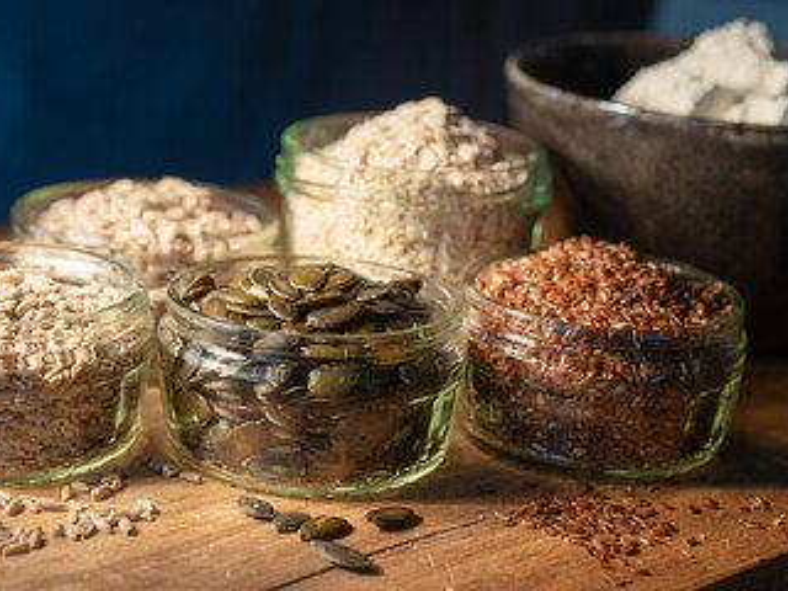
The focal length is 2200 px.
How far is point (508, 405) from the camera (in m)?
0.628
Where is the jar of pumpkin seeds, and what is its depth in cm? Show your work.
Position in the image: (311, 373)
Opposite edges: (161, 363), (459, 385)
Size in the image = √((459 - 161)² + (385 - 363)²) = 299 px
Real size ≈ 8.1 cm
Distance from the camera = focal length × real size / size in the image = 2200 × 8.1 / 299 = 59.6 cm
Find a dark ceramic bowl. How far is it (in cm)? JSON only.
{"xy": [732, 176], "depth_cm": 69.7}
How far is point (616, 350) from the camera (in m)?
0.615
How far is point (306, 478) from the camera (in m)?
0.596
